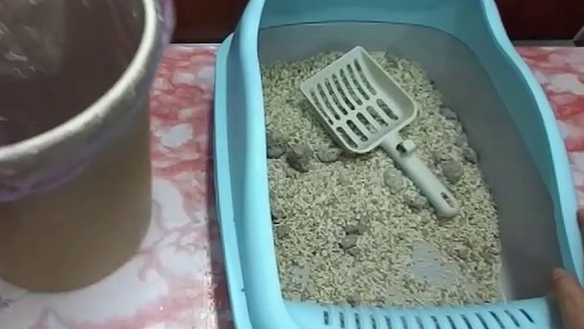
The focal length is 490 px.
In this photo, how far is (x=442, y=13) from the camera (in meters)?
0.67

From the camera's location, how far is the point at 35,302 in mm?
485

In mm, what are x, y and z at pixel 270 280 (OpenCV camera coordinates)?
(-19, 101, 436)

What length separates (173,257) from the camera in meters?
0.55

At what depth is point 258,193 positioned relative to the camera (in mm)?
459

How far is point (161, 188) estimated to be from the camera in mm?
592

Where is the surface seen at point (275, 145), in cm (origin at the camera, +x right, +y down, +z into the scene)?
(-2.1, -2.3, 61.9)

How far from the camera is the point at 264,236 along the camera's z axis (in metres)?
0.45

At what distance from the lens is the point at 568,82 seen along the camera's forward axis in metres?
0.81

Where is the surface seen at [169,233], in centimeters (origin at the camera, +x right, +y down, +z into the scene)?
(-14.0, 8.0, 56.2)

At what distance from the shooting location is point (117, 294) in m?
0.51

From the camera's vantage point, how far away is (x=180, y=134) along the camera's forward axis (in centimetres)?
65.0
